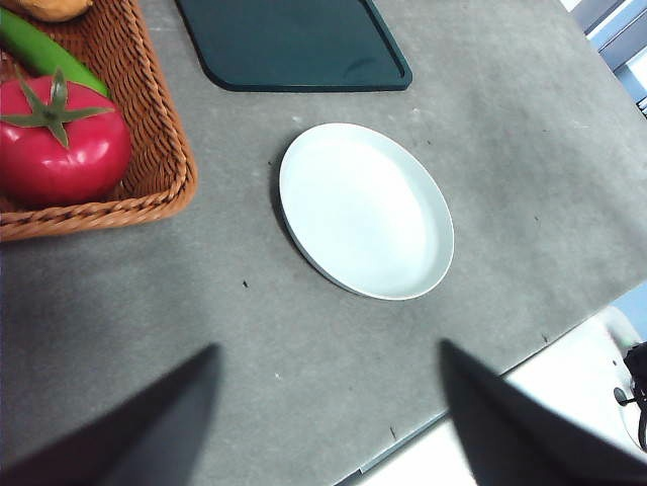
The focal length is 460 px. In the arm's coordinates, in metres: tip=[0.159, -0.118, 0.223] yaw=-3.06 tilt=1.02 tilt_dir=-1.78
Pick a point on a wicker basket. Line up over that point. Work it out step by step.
Wicker basket: at (108, 39)
Where the gripper would land: (193, 468)
Gap right in the image ~ -0.118 m
Gap up in the image ~ 0.277 m
Image right, in the arm's axes = (cos(yaw), sin(yaw)) = (cos(-3.06), sin(-3.06)) = (-0.997, -0.082)
Image up, in the arm's axes = (-sin(yaw), cos(yaw)) = (0.082, -0.997)
Move = gap right * image right + gap up * image up = -0.118 * (-0.997, -0.082) + 0.277 * (0.082, -0.997) = (0.140, -0.266) m
Target = tip + move = (0.159, -0.118) + (0.140, -0.266) = (0.299, -0.384) m
Distance to move = sqrt(0.140**2 + (-0.266)**2) = 0.301 m
Lined up before moving (within 0.02 m)? 0.301 >= 0.02, so no
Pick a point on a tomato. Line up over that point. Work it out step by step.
Tomato: at (43, 172)
Where the gripper would land: (193, 468)
Gap right in the image ~ -0.115 m
Gap up in the image ~ 0.129 m
Image right, in the arm's axes = (cos(yaw), sin(yaw)) = (cos(-3.06), sin(-3.06)) = (-0.997, -0.082)
Image up, in the arm's axes = (-sin(yaw), cos(yaw)) = (0.082, -0.997)
Move = gap right * image right + gap up * image up = -0.115 * (-0.997, -0.082) + 0.129 * (0.082, -0.997) = (0.125, -0.119) m
Target = tip + move = (0.159, -0.118) + (0.125, -0.119) = (0.284, -0.237) m
Distance to move = sqrt(0.125**2 + (-0.119)**2) = 0.173 m
Lined up before moving (within 0.02 m)? 0.173 >= 0.02, so no
